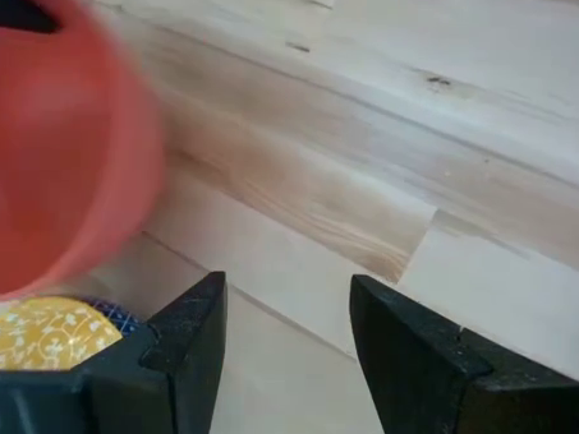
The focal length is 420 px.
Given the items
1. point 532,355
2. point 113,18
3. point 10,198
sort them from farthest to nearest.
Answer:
point 113,18, point 10,198, point 532,355

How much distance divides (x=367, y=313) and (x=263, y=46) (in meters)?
0.199

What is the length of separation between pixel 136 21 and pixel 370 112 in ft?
0.553

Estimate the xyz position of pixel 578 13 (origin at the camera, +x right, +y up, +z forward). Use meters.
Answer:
(0.136, 0.097, 0.210)

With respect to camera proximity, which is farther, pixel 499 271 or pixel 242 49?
pixel 242 49

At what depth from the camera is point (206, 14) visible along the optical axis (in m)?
0.256

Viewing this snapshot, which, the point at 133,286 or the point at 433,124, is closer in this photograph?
the point at 433,124

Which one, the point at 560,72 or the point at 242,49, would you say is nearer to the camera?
the point at 560,72

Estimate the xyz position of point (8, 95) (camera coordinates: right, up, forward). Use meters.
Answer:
(-0.163, 0.071, 0.224)

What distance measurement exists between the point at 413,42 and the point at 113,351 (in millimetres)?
220

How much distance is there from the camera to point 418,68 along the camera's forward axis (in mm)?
225

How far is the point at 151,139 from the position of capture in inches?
8.20

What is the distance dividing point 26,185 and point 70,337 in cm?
9.9

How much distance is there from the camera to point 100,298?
0.257 m

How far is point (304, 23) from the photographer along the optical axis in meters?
0.241

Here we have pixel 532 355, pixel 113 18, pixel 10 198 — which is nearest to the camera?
pixel 532 355

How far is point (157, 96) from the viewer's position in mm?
259

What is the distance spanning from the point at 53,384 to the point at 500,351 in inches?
2.49

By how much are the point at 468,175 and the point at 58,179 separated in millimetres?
226

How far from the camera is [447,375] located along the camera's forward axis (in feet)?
0.210

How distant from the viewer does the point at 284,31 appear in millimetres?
243

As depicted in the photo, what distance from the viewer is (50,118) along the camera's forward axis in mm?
230

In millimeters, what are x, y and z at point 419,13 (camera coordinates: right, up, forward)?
(68, 108, 227)
